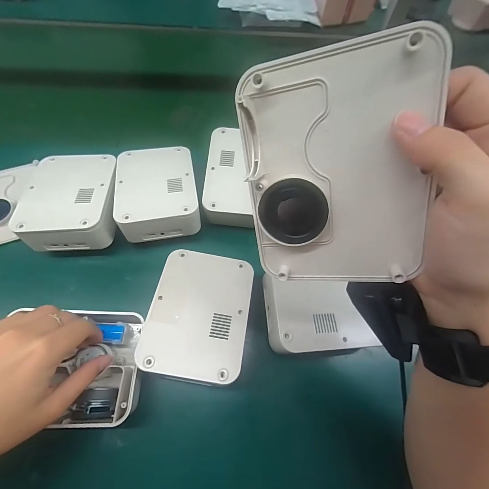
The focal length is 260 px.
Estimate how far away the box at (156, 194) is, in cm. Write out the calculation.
Endpoints: (156, 148), (156, 239)
Physical size ~ 12.1 cm
Size in pixels = 239 - 148 = 91 px
Depth = focal length * physical size / size in pixels = 260 * 12.1 / 91 = 34.6 cm
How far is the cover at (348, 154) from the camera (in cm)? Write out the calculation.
Endpoints: (397, 26), (397, 283)
Physical size ~ 14.3 cm
Size in pixels = 283 - 26 = 257 px
Depth = focal length * physical size / size in pixels = 260 * 14.3 / 257 = 14.5 cm
